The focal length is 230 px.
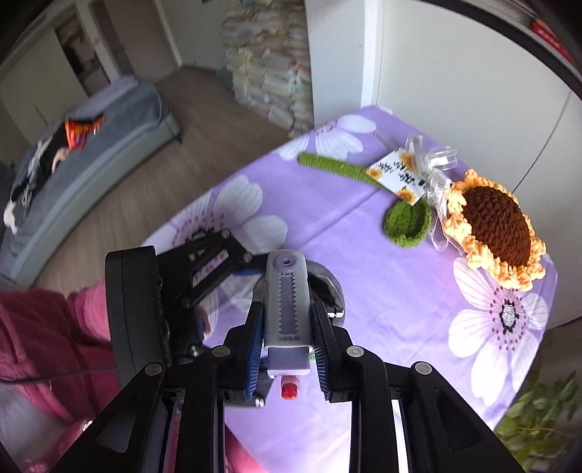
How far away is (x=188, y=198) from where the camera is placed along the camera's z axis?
1091 mm

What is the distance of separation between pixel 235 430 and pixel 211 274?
0.651 feet

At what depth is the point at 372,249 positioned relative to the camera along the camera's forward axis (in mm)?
289

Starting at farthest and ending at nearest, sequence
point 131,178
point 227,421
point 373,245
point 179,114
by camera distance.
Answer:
point 179,114 → point 131,178 → point 373,245 → point 227,421

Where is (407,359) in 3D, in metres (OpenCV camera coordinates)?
(0.138, 0.142, 0.215)

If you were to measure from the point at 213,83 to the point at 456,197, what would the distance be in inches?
95.53

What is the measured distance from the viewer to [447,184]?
24.1 centimetres

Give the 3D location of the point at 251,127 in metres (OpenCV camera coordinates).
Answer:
(-0.249, -0.695, 1.324)

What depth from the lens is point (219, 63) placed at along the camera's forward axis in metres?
1.880

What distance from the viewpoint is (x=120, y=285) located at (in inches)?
3.30

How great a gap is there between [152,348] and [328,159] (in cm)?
34.1

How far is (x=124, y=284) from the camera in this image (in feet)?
0.277

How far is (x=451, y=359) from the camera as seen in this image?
0.668ft

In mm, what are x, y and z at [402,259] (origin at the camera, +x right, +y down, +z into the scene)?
(149, 29, 277)

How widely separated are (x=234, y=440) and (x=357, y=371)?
245 mm

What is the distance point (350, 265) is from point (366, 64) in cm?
62.2

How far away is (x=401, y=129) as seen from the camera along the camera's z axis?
413mm

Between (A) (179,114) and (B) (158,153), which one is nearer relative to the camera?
(B) (158,153)

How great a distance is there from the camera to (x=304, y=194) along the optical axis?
1.125ft

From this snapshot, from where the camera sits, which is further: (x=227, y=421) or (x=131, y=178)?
(x=131, y=178)

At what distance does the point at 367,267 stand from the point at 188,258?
0.687ft

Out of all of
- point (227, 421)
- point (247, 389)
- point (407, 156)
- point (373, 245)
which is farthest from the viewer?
point (407, 156)

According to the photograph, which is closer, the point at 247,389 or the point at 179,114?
the point at 247,389
